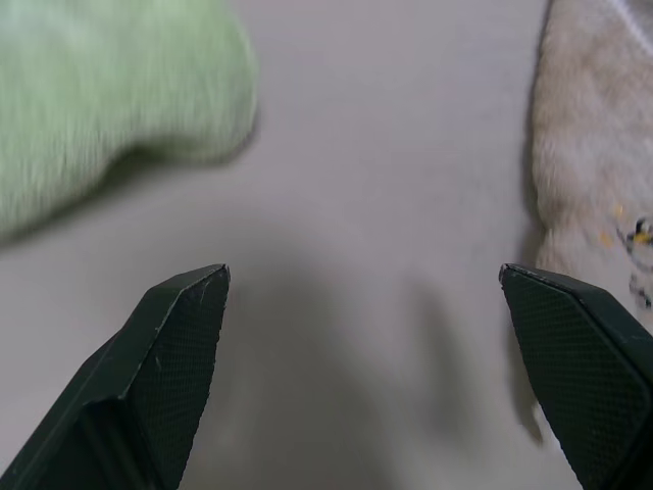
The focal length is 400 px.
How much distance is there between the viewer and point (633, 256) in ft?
0.567

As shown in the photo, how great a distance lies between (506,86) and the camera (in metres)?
0.230

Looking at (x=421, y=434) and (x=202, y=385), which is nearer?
(x=202, y=385)

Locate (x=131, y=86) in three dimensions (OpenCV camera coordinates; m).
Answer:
(-0.065, -0.053, 0.133)

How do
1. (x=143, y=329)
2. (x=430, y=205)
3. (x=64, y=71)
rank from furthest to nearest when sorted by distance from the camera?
(x=430, y=205)
(x=64, y=71)
(x=143, y=329)

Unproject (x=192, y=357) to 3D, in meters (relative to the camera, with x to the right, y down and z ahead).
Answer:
(-0.026, 0.021, 0.078)

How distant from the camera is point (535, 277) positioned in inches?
3.50

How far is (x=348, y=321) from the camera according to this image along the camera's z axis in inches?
5.49

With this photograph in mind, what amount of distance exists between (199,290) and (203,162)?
9.4 cm

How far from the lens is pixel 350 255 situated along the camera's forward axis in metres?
0.154

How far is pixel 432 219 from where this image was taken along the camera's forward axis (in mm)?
169

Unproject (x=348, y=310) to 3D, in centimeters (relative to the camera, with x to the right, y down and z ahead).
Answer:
(0.8, 2.2, 14.1)

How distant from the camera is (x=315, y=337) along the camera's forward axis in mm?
134

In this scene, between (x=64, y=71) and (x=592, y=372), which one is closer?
(x=592, y=372)

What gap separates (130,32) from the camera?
133mm

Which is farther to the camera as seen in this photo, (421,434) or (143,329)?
(421,434)

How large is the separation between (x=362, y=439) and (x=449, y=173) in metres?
0.122

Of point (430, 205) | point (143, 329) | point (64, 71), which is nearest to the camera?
point (143, 329)

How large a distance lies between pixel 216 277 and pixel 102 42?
92 millimetres

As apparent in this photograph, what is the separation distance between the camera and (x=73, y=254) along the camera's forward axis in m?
0.133

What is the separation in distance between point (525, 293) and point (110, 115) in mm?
134

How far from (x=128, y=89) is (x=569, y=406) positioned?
0.150 meters

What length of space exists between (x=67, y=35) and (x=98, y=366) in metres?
0.115
